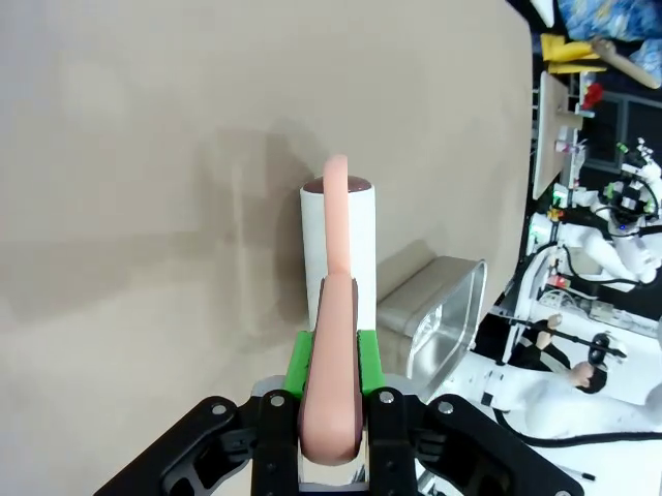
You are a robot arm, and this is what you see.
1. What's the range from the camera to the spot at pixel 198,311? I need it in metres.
0.194
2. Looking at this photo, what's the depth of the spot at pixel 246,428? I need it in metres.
0.099
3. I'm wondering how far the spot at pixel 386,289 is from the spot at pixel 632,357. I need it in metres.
4.359
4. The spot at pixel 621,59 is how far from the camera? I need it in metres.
0.911
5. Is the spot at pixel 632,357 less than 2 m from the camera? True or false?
false
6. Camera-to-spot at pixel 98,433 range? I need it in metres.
0.155
